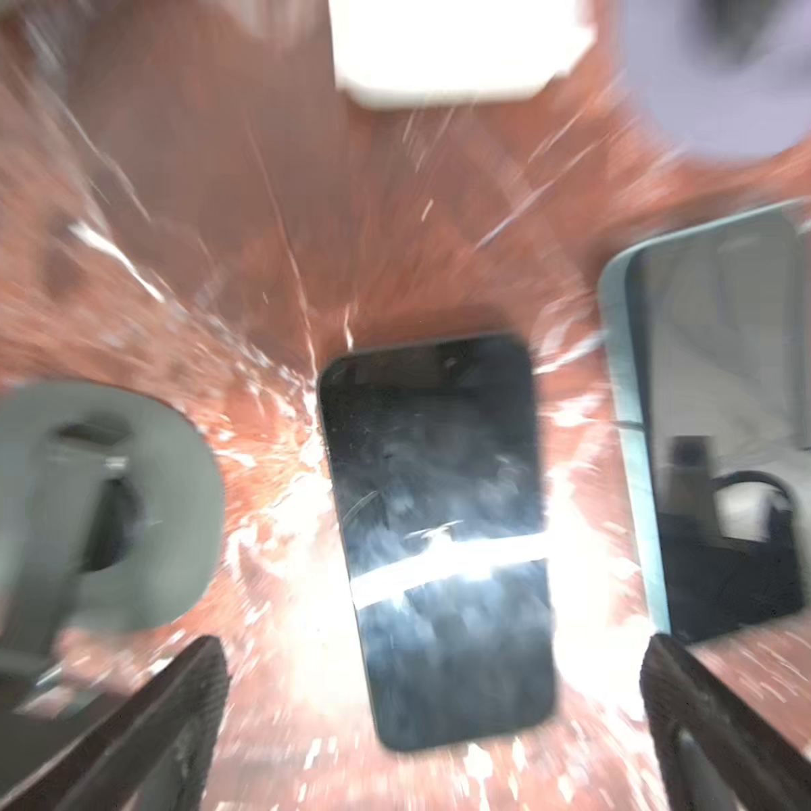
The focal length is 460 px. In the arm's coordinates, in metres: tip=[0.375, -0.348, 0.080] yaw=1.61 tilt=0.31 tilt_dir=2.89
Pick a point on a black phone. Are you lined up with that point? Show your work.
Black phone: pixel (433, 534)
Spot straight below the gripper: (411, 529)
Gap right in the picture ≈ 0.008 m
Gap up in the picture ≈ -0.002 m
Picture right, in the arm's axes = (cos(yaw), sin(yaw)) = (cos(1.61), sin(1.61)) = (-0.039, 0.999)
Picture up, in the arm's axes = (-sin(yaw), cos(yaw)) = (-0.999, -0.039)
Move = gap right × picture right + gap up × picture up = 0.008 × (-0.039, 0.999) + (-0.002) × (-0.999, -0.039) = (0.002, 0.008) m
Target = tip + move = (0.375, -0.348) + (0.002, 0.008) = (0.377, -0.340) m
Distance to move = √(0.002² + 0.008²) = 0.008 m
Lined up (within 0.02 m)? 0.008 < 0.02, so yes
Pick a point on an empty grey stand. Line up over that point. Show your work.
Empty grey stand: pixel (88, 499)
Spot straight below the gripper: (411, 529)
Gap right in the picture ≈ -0.096 m
Gap up in the picture ≈ 0.018 m
Picture right, in the arm's axes = (cos(yaw), sin(yaw)) = (cos(1.61), sin(1.61)) = (-0.039, 0.999)
Picture up, in the arm's axes = (-sin(yaw), cos(yaw)) = (-0.999, -0.039)
Move = gap right × picture right + gap up × picture up = -0.096 × (-0.039, 0.999) + 0.018 × (-0.999, -0.039) = (-0.014, -0.097) m
Target = tip + move = (0.375, -0.348) + (-0.014, -0.097) = (0.361, -0.445) m
Distance to move = √((-0.014)² + (-0.097)²) = 0.098 m
Lined up before moving (within 0.02 m)? 0.098 ≥ 0.02, so no
